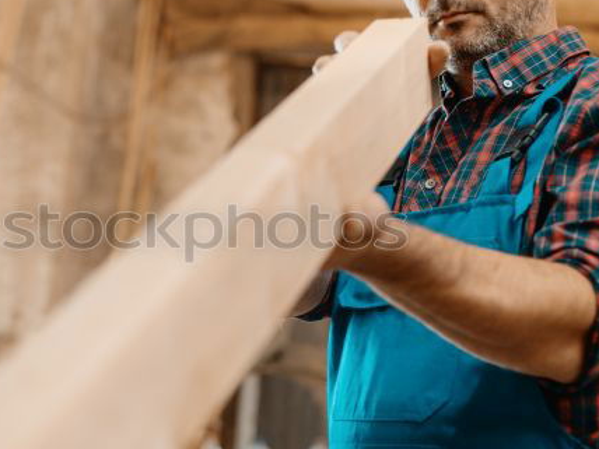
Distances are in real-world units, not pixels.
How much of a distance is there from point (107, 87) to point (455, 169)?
332 cm

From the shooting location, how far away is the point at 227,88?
468 centimetres

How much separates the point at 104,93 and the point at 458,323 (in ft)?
12.5

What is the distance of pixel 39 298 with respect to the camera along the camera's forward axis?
4095mm

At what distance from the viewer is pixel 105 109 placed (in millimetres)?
4585

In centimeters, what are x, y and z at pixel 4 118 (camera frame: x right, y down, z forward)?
(-130, -47, 426)

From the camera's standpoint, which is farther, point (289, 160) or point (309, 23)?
point (309, 23)

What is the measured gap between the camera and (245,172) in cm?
74

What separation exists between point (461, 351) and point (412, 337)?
0.27 feet

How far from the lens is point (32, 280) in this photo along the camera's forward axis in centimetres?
412

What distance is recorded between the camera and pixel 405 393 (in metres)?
1.34

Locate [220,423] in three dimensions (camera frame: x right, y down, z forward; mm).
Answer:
(-368, 920, 4569)

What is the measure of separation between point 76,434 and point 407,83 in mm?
724

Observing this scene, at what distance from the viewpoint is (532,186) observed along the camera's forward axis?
1.32 meters

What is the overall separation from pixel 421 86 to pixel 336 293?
0.46 meters

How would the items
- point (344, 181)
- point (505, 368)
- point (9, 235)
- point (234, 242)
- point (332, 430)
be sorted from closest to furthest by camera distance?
1. point (234, 242)
2. point (344, 181)
3. point (505, 368)
4. point (332, 430)
5. point (9, 235)

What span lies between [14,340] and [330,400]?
2843 mm

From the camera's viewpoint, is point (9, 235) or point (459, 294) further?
point (9, 235)

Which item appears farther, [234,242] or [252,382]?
[252,382]

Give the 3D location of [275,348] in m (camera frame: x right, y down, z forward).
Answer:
(-0.12, 0.58, 4.65)

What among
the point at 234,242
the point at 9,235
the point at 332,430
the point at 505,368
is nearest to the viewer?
the point at 234,242

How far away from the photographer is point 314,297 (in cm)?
157

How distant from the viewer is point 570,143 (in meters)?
1.30
